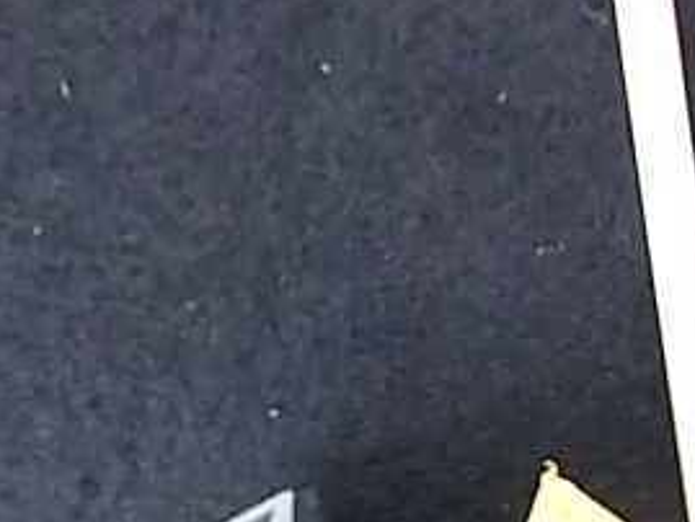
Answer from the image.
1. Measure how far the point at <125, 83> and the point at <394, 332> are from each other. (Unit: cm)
approximately 3.8 centimeters
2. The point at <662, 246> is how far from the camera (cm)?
approximately 12.0 centimeters
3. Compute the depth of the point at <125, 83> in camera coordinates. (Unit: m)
approximately 0.125 meters
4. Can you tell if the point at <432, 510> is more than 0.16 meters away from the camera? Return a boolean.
false
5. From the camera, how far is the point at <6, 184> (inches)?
approximately 5.0 inches
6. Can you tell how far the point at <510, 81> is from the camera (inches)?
approximately 4.8 inches
